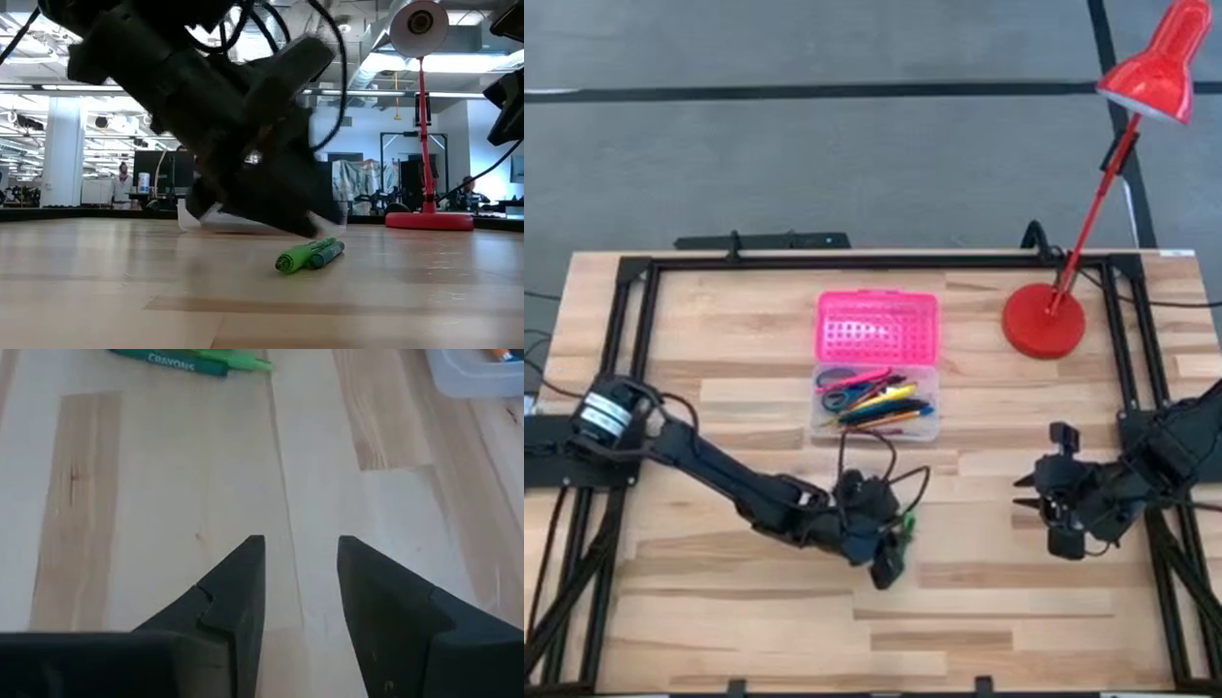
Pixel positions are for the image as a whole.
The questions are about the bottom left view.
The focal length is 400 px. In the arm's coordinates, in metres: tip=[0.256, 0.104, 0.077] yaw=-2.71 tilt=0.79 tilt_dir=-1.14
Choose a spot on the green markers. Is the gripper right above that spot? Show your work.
Green markers: at (172, 351)
Going straight down, the gripper lands at: (285, 603)
Offset right in the picture ≈ -0.071 m
Offset up in the picture ≈ 0.157 m
Picture right, in the arm's axes = (cos(yaw), sin(yaw)) = (cos(-2.71), sin(-2.71)) = (-0.908, -0.418)
Picture up, in the arm's axes = (-sin(yaw), cos(yaw)) = (0.418, -0.908)
Move = offset right × picture right + offset up × picture up = -0.071 × (-0.908, -0.418) + 0.157 × (0.418, -0.908) = (0.130, -0.113) m
Goal = tip + move = (0.256, 0.104) + (0.130, -0.113) = (0.386, -0.009) m
Distance to move = √(0.130² + (-0.113)²) = 0.172 m
Lined up (within 0.02 m)? 0.172 ≥ 0.02, so no
